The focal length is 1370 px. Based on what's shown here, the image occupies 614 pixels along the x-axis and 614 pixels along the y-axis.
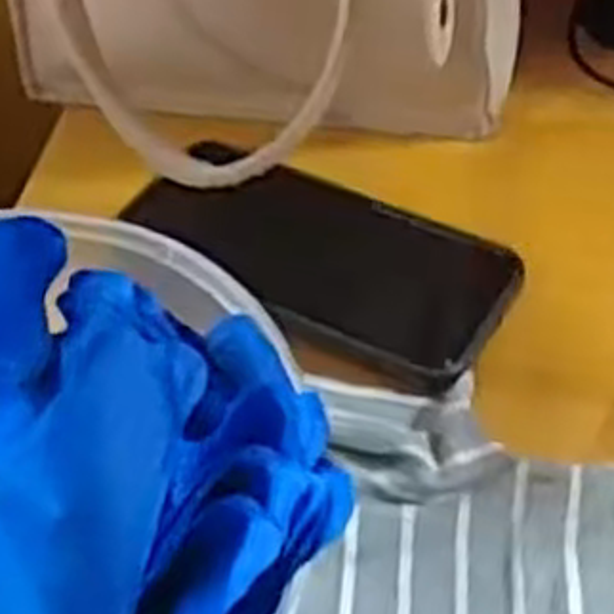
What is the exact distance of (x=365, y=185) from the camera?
0.616 meters

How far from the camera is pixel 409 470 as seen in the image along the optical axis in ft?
1.644

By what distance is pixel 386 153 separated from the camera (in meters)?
0.628

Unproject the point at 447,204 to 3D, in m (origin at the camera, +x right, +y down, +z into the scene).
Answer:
(0.062, -0.046, 0.609)

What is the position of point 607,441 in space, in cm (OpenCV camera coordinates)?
(11.0, 4.8, 51.0)

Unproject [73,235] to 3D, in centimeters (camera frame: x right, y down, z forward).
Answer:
(-8.1, -2.5, 47.2)

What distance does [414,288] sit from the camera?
1.911ft

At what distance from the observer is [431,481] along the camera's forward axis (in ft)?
1.632

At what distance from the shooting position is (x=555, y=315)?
0.566 m

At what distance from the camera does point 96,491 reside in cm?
45.3

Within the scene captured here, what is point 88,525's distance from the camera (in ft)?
1.473

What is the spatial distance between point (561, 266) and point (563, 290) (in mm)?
14

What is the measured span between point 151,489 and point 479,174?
249mm

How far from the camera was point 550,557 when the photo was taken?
48.4cm
